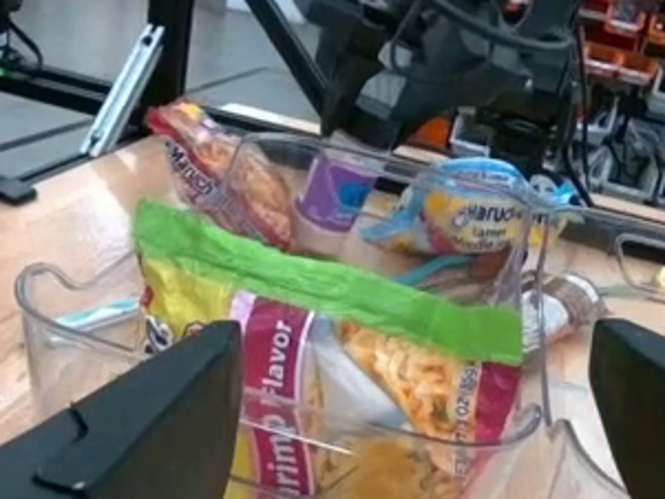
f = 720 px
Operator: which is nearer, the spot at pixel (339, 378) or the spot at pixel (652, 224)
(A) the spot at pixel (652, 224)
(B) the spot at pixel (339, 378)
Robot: (B) the spot at pixel (339, 378)
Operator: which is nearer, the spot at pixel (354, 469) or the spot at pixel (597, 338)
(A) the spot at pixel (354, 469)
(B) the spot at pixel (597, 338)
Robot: (B) the spot at pixel (597, 338)
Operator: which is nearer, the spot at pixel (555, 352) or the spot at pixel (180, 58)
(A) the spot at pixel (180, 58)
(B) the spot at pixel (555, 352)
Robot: (B) the spot at pixel (555, 352)
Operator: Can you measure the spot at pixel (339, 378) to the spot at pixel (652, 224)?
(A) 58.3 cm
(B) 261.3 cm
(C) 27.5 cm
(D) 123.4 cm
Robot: (A) 58.3 cm
